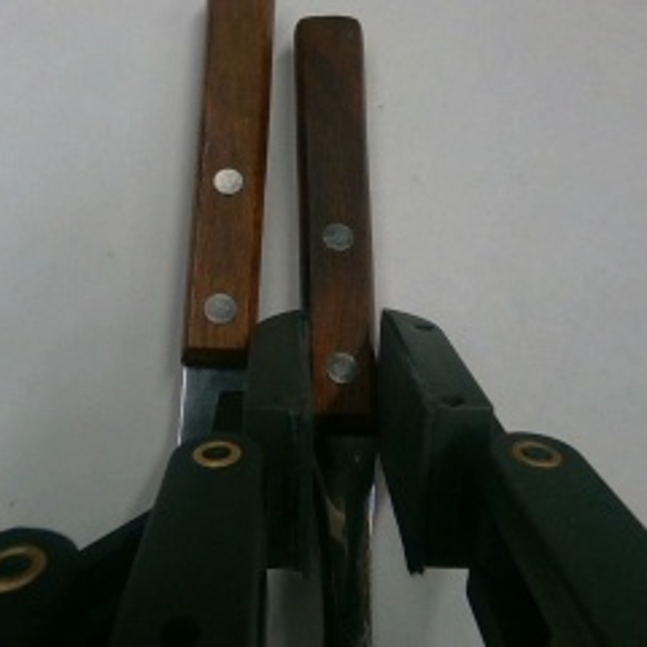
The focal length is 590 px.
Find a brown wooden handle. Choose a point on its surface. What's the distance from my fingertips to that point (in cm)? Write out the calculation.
Where the fingertips would meet: pixel (338, 362), depth ≈ 11.4 cm
Brown wooden handle: pixel (222, 287), depth ≈ 11.0 cm
Ahead = object depth − fingertip depth = 11.0 − 11.4 = -0.4 cm
Right of the fingertips ≈ -2.2 cm
Down from the fingertips ≈ -1.4 cm
Distance = √(ahead² + right² + down²) = √((-0.4)² + (-2.2)² + (-1.4)²) = 2.6 cm
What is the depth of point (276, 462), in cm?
7.4
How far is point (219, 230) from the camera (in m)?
0.114
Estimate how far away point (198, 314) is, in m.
0.108
